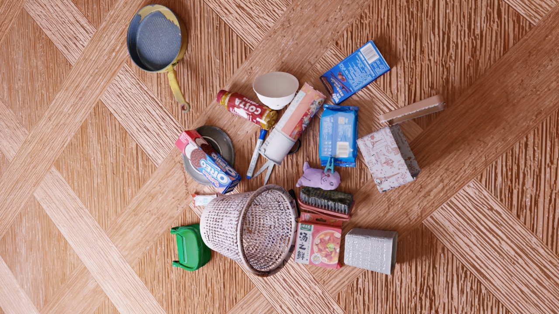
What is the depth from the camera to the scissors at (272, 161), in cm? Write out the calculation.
Edges: (281, 133), (251, 178)
True size parallel to the image plane ≈ 15.0 cm
Size in pixels = √((281 − 251)² + (178 − 133)²) = 54 px
Focal length ≈ 400 px
Distance from the camera = focal length × true size / size in pixels = 400 × 15.0 / 54 = 111.1 cm
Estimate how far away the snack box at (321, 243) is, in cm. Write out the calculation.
Edges: (318, 214), (318, 266)
True size parallel to the image plane ≈ 13.3 cm
Size in pixels = 266 − 214 = 52 px
Distance from the camera = focal length × true size / size in pixels = 400 × 13.3 / 52 = 102.3 cm
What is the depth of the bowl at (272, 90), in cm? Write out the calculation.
Edges: (252, 86), (298, 86)
True size parallel to the image plane ≈ 12.1 cm
Size in pixels = 298 − 252 = 46 px
Distance from the camera = focal length × true size / size in pixels = 400 × 12.1 / 46 = 105.2 cm
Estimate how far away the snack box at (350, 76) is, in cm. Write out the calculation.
Edges: (326, 90), (381, 54)
True size parallel to the image plane ≈ 16.2 cm
Size in pixels = √((381 − 326)² + (90 − 54)²) = 66 px
Distance from the camera = focal length × true size / size in pixels = 400 × 16.2 / 66 = 98.2 cm
